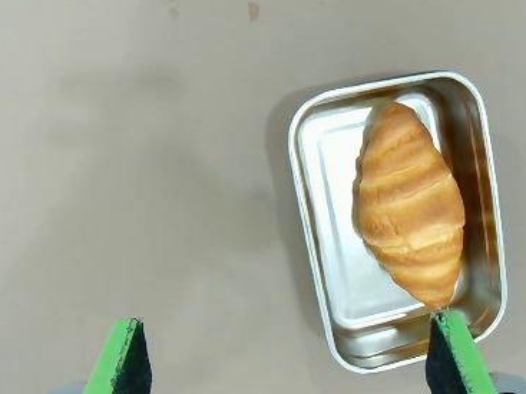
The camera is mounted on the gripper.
I'm wondering whether the bread at (409, 199) is less wide than 4 cm.
1. No
2. Yes
1. No
depth of the bread at (409, 199)
1. 32.1 cm
2. 54.2 cm
3. 19.0 cm
1. 32.1 cm
How long is the bread at (409, 199) please?
1. 24.9 cm
2. 100.7 cm
3. 12.4 cm
4. 50.0 cm
3. 12.4 cm
